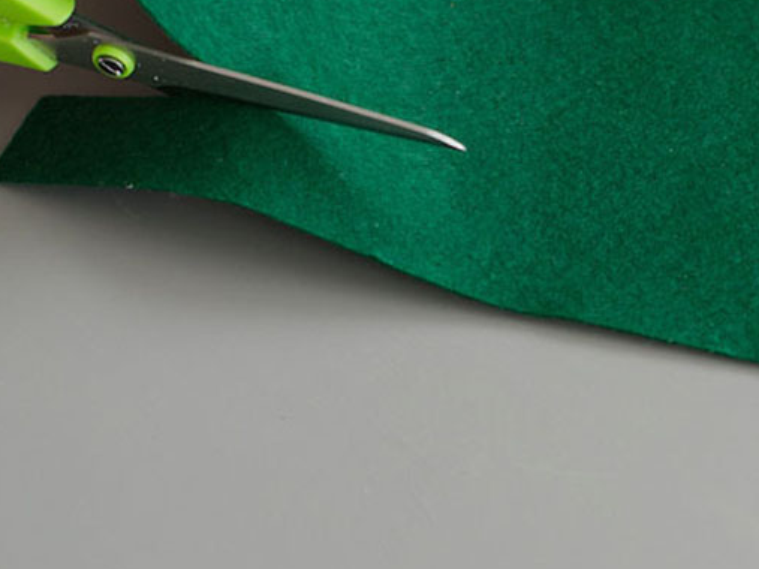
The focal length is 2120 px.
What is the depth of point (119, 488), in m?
0.499
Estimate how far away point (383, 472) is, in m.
0.502
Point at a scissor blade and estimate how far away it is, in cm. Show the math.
Pixel: (229, 81)
Edges: (45, 35), (463, 147)
Apparent size = √((463 − 45)² + (147 − 35)²) = 433 px
Real size ≈ 10.7 cm
Distance = focal length × real size / apparent size = 2120 × 10.7 / 433 = 52.4 cm
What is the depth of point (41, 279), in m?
0.533
